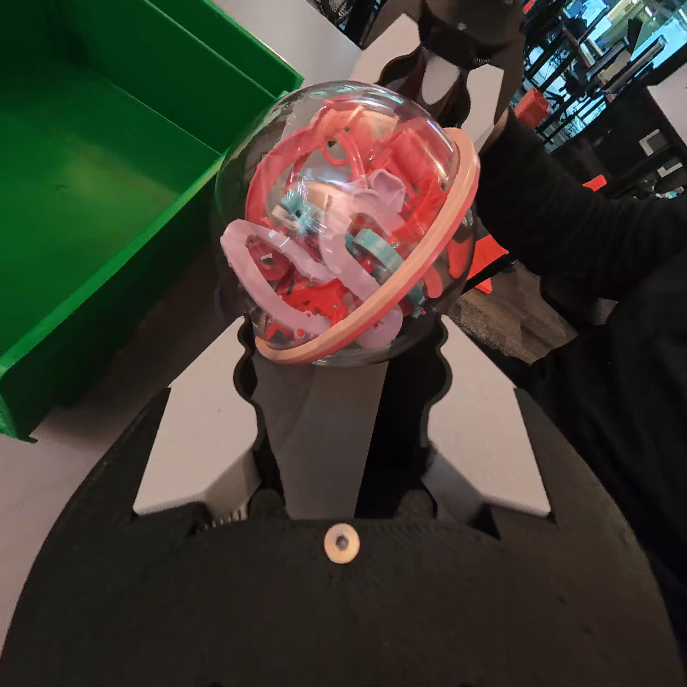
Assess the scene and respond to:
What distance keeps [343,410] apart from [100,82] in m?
0.37

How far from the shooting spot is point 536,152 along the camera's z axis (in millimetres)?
315

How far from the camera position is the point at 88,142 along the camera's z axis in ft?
0.76

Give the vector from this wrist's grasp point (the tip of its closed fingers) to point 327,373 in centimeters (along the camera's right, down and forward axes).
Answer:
(-1.4, 4.3, 10.7)

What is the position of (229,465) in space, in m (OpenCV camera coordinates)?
(-0.026, 0.028, 0.065)

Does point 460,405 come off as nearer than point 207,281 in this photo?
Yes

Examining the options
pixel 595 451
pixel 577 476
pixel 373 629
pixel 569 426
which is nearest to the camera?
pixel 373 629

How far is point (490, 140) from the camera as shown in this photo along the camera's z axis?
0.30 metres

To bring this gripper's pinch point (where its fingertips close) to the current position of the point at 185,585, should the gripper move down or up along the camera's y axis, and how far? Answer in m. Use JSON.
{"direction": "down", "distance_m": 0.053}

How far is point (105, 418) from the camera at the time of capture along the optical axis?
6.93 inches

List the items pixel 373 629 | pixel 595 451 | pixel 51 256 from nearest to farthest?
pixel 373 629 < pixel 51 256 < pixel 595 451

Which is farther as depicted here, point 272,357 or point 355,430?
point 355,430

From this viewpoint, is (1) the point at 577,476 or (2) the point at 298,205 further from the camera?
(2) the point at 298,205

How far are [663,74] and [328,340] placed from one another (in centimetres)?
78.2

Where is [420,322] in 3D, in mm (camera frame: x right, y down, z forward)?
(37, -10, 138)

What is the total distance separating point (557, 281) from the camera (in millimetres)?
399

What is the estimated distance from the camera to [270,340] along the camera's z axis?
131 mm

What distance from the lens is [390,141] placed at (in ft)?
0.42

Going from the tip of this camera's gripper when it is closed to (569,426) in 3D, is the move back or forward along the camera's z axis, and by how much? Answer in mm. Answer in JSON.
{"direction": "forward", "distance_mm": 129}

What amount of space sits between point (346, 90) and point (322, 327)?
0.12 m

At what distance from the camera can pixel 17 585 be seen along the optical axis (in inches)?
5.41

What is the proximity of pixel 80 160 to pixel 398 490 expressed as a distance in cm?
38.6

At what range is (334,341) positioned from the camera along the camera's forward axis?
11.1 cm

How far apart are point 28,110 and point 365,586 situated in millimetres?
369

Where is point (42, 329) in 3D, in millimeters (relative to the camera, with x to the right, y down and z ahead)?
(-102, -5, 98)

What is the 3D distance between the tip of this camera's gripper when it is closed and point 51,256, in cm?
20.3

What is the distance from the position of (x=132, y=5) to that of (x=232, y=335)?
29.9cm
